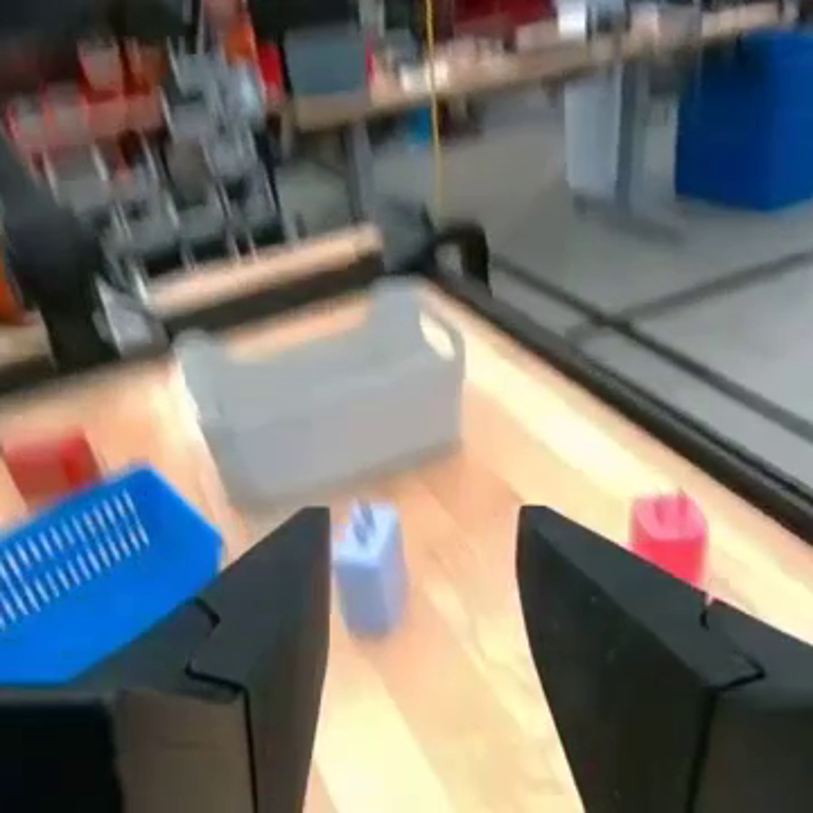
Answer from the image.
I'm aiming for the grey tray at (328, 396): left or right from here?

Left for the grey tray at (328, 396).

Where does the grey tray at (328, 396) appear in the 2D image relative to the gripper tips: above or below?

In the 2D image, the grey tray at (328, 396) is above the gripper tips.

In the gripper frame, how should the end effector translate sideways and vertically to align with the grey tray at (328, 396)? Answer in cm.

Go 2.5 cm left and 10.1 cm down.

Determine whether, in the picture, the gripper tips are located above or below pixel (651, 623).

In the picture, the gripper tips are above pixel (651, 623).

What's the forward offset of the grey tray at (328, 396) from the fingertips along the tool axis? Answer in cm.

34.6 cm forward.

